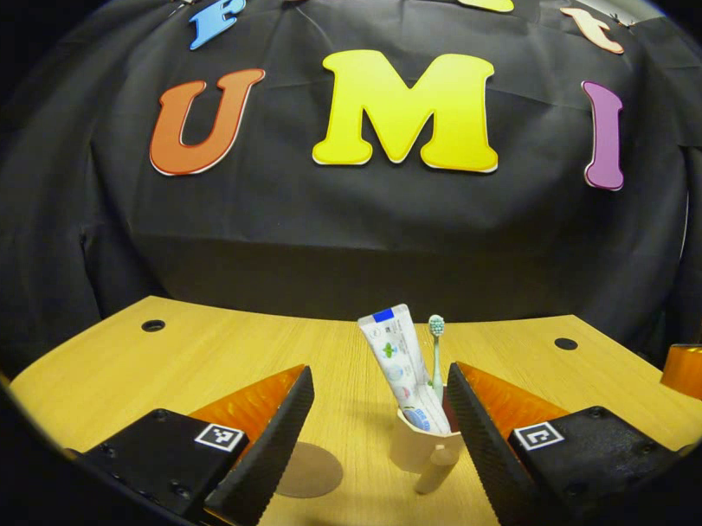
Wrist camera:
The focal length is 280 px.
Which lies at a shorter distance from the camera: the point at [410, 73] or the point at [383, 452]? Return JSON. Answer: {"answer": "point at [383, 452]"}
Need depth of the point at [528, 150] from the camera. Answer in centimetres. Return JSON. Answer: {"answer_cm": 41.2}
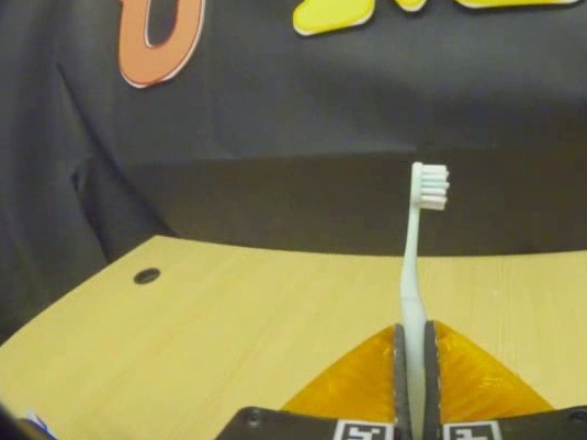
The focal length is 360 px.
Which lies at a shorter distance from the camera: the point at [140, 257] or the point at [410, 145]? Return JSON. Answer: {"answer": "point at [410, 145]"}
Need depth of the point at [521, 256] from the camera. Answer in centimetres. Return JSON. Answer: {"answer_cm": 36.4}
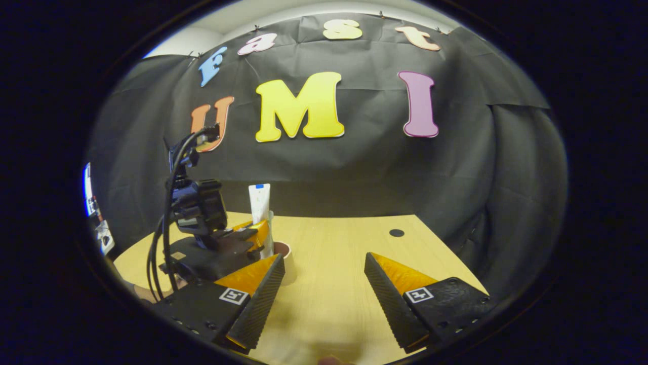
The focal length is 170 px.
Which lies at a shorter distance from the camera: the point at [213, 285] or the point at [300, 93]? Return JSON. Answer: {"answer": "point at [213, 285]"}
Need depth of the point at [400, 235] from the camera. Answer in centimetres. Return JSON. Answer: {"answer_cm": 45.5}
